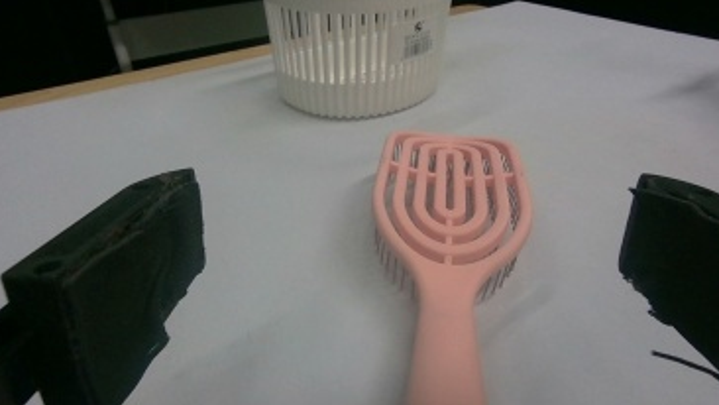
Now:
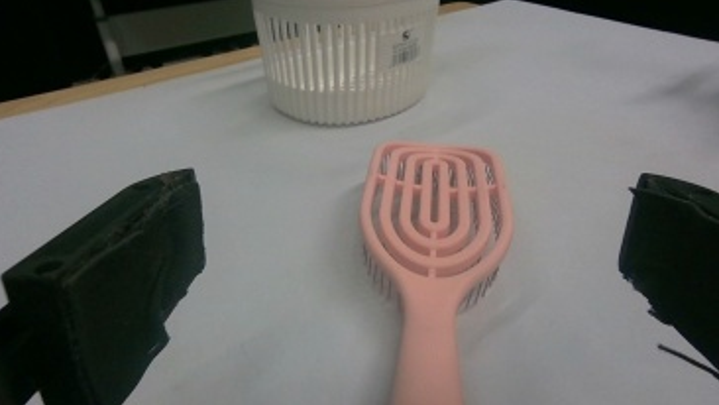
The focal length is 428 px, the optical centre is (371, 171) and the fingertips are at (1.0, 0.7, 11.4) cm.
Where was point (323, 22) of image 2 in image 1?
[334, 12]
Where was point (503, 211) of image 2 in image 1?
[522, 198]
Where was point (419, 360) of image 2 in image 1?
[437, 348]
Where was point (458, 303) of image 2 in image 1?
[476, 292]
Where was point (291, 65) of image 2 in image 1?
[302, 57]
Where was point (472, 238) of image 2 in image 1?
[489, 226]
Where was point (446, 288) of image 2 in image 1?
[464, 275]
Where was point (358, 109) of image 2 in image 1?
[369, 102]
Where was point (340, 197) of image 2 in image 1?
[351, 189]
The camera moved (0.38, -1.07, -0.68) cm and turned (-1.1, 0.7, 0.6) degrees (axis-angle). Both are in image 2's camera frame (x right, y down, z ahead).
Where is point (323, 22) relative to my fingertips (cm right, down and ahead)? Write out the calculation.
Match in image 1: (334, 12)
Lens distortion: small
Without the rotation = (334, 12) rotated by (1.1, -0.7, -0.6) degrees = (327, 3)
Shift in y = 3 - 22 = -19 px
Pixels from centre = 3 - 171 = -168 px
Depth = (focal length · move down - pixels from centre · move ahead) / shift = (428 · (-1.07) - (-168) · (-0.68)) / (-19) = (-457.96 - 114.24) / (-19) = -572.2 / (-19) = 30.1 cm
Right of the camera = (x - centre x) · depth / focal length = (323 - 371) · 30.1 / 428 = -3.4 cm
Down from the camera = (y - centre y) · depth / focal length = (22 - 171) · 30.1 / 428 = -10.5 cm
From the fingertips = (right, down, depth) - fingertips = (-3.4, -10.5, 30.1) - (1.0, 0.7, 11.4) = (-4.4, -11.2, 18.7) cm
Would closing now pinch that exact spot? no
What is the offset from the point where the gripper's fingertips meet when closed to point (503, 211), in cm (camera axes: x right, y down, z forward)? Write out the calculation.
Match in image 1: (522, 198)
Lens distortion: small
Without the rotation = (522, 198) rotated by (1.1, -0.7, -0.6) degrees = (516, 188)
Shift in y = 188 - 211 = -23 px
Pixels from centre = 188 - 171 = 17 px
Depth = (focal length · move down - pixels from centre · move ahead) / shift = (428 · (-1.07) - 17 · (-0.68)) / (-23) = (-457.96 - (-11.56)) / (-23) = -446.4 / (-23) = 19.4 cm
Right of the camera = (x - centre x) · depth / focal length = (503 - 371) · 19.4 / 428 = 6.0 cm
Down from the camera = (y - centre y) · depth / focal length = (211 - 171) · 19.4 / 428 = 1.8 cm
From the fingertips = (right, down, depth) - fingertips = (6.0, 1.8, 19.4) - (1.0, 0.7, 11.4) = (5.0, 1.1, 8.0) cm
Would closing now pinch that exact spot? no
